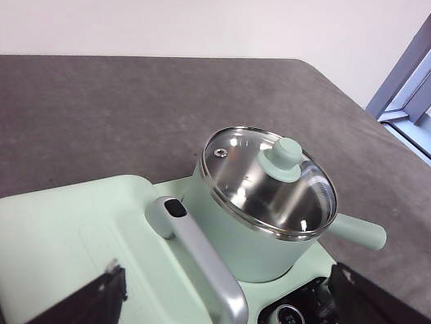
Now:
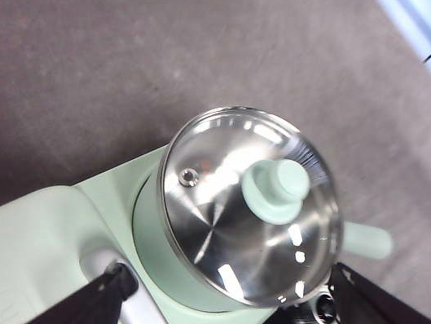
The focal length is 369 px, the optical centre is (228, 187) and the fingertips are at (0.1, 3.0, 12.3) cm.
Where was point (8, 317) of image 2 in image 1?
[97, 236]
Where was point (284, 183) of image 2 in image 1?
[284, 146]
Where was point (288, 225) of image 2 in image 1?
[297, 184]
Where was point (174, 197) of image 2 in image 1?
[212, 162]
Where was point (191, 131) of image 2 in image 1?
[221, 135]
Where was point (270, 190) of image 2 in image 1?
[276, 154]
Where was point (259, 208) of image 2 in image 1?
[271, 171]
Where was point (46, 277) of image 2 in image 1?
[122, 218]
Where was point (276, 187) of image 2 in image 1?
[279, 149]
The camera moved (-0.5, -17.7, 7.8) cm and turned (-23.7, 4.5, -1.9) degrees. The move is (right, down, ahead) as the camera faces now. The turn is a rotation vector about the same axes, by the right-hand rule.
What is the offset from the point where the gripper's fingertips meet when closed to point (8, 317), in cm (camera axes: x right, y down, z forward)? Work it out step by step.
Match in image 1: (97, 236)
Lens distortion: small
Without the rotation = (97, 236) rotated by (23.7, -4.5, 1.9) degrees = (59, 74)
Shift in y = 74 - 317 = -243 px
Pixels from centre = 74 - 187 = -113 px
Depth = (focal length * move down - pixels from centre * move ahead) / shift = (369 * (-17.7) - (-113) * 7.8) / (-243) = (-6531.3 - (-881.4)) / (-243) = -5649.9 / (-243) = 23.3 cm
Right of the camera = (x - centre x) * depth / focal length = (8 - 228) * 23.3 / 369 = -13.9 cm
Down from the camera = (y - centre y) * depth / focal length = (317 - 187) * 23.3 / 369 = 8.2 cm
Offset = (right, down, depth) - fingertips = (-13.9, 8.2, 23.3) - (0.1, 3.0, 12.3) = (-14.0, 5.2, 11.0) cm
Between the fingers? no
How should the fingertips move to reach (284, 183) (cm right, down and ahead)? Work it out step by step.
Match in image 1: (284, 146)
Lens distortion: small
Without the rotation = (284, 146) rotated by (23.7, -4.5, 1.9) degrees = (264, -23)
Shift in y = -23 - 183 = -206 px
Pixels from centre = -23 - 187 = -210 px
Depth = (focal length * move down - pixels from centre * move ahead) / shift = (369 * (-17.7) - (-210) * 7.8) / (-206) = (-6531.3 - (-1638)) / (-206) = -4893.3 / (-206) = 23.8 cm
Right of the camera = (x - centre x) * depth / focal length = (284 - 228) * 23.8 / 369 = 3.6 cm
Down from the camera = (y - centre y) * depth / focal length = (183 - 187) * 23.8 / 369 = -0.3 cm
Offset = (right, down, depth) - fingertips = (3.6, -0.3, 23.8) - (0.1, 3.0, 12.3) = (3.5, -3.3, 11.5) cm
Between the fingers? no
